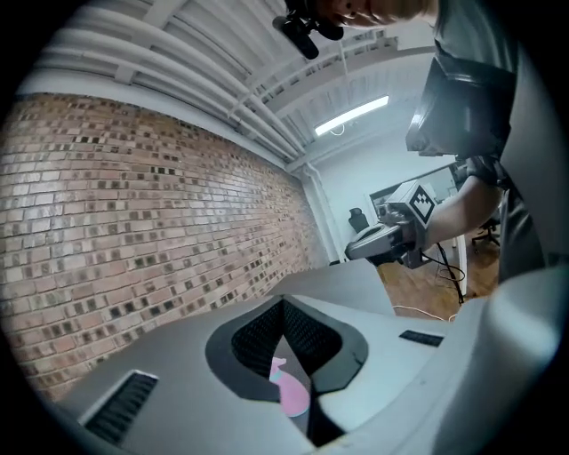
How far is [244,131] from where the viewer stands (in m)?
1.71

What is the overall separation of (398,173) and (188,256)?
375.2 centimetres

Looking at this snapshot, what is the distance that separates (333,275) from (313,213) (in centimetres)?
250.7

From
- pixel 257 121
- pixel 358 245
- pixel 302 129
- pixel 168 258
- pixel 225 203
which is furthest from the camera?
pixel 302 129

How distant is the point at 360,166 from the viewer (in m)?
2.67

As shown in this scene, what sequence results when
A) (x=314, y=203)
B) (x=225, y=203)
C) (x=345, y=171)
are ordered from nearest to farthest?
1. (x=225, y=203)
2. (x=345, y=171)
3. (x=314, y=203)

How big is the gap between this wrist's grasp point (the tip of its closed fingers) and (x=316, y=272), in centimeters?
114.4

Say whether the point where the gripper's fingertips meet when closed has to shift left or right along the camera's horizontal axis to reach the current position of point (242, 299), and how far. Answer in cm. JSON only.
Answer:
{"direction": "left", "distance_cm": 32.0}

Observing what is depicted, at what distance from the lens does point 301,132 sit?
2.56 meters

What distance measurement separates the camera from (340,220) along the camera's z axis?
9.592 feet

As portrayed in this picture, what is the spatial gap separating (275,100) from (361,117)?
2028mm

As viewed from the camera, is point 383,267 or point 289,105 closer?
point 289,105

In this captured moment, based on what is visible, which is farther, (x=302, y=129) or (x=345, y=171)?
(x=345, y=171)

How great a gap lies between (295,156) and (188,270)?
9.047 ft

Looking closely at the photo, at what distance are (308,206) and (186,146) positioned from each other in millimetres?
2785

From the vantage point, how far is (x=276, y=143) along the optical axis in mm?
2188

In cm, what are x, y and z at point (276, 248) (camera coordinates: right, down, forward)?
(-9.1, 27.8, 149.4)

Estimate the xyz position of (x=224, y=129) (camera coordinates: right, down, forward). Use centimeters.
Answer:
(-73.4, -116.8, 137.2)

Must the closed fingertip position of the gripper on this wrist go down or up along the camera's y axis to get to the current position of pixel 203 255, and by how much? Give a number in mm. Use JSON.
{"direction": "down", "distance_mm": 152}

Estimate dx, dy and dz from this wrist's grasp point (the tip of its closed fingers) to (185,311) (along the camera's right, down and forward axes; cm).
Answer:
(-54.7, 42.8, 44.7)

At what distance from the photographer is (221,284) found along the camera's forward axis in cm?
81.3

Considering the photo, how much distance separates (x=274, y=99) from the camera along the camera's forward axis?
4.945ft

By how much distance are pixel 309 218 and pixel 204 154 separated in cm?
240.5

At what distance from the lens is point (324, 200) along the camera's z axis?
117.52 inches

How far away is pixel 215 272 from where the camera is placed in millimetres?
809

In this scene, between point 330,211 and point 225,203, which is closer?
point 225,203

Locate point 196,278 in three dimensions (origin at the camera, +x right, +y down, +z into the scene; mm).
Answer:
(-526, 328, 685)
